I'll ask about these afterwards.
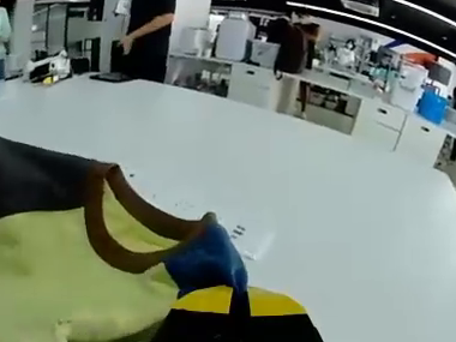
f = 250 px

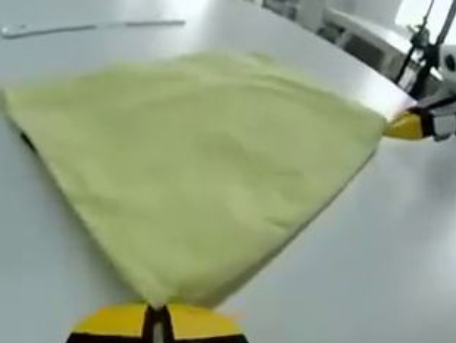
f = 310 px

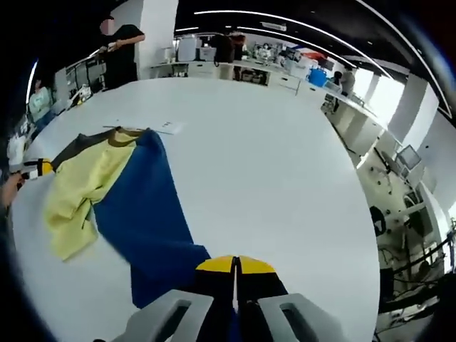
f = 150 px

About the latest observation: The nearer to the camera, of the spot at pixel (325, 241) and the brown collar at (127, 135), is the spot at pixel (325, 241).
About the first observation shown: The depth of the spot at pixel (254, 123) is 696 millimetres.
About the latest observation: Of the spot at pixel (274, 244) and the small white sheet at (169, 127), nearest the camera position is the spot at pixel (274, 244).
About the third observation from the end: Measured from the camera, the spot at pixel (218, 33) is 2125 millimetres away.
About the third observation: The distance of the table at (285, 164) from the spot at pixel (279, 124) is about 167 millimetres.
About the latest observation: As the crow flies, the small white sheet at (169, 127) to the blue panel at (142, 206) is 219 millimetres.
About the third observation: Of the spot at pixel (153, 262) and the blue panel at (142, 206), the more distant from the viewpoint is the blue panel at (142, 206).
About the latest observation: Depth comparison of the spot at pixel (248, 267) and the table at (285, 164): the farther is the table at (285, 164).
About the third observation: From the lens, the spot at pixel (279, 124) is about 362 millimetres away.
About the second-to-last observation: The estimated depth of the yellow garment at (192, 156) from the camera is 213 millimetres.
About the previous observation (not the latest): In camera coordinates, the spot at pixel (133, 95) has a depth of 250 millimetres.
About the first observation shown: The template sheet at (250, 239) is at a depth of 312 millimetres.
